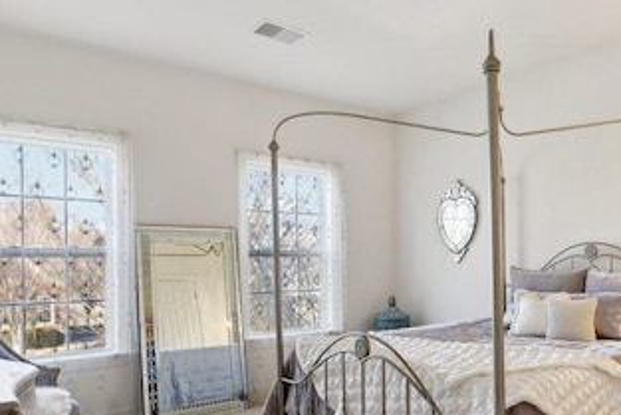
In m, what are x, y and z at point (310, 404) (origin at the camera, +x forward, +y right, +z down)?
(2.60, 0.01, 1.04)

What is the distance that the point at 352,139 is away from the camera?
16.9 feet

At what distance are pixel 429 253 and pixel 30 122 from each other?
3.43 meters

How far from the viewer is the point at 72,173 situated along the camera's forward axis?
386 cm

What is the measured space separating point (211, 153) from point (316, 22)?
1.41 m

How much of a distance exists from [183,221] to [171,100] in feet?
3.09

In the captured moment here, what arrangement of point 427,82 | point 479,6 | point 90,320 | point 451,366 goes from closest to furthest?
point 451,366 < point 479,6 < point 90,320 < point 427,82

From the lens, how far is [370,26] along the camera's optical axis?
3536mm

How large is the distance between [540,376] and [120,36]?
3.39 meters

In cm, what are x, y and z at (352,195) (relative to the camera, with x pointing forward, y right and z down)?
(506, 43, -9)

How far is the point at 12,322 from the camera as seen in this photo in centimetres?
354

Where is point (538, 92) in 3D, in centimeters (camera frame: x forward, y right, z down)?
(410, 184, -90)

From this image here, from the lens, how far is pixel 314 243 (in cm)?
488

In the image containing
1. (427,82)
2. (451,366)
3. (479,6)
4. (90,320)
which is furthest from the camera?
(427,82)

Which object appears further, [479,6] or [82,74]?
[82,74]

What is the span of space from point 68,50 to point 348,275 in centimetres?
289

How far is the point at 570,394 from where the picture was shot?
186 cm

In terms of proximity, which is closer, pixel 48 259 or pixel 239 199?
pixel 48 259

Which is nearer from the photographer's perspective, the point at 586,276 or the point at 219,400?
the point at 586,276

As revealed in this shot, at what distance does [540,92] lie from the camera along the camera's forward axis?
13.4 feet

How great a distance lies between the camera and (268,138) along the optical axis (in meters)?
4.60

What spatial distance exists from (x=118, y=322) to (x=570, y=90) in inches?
150

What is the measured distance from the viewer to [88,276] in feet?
12.6
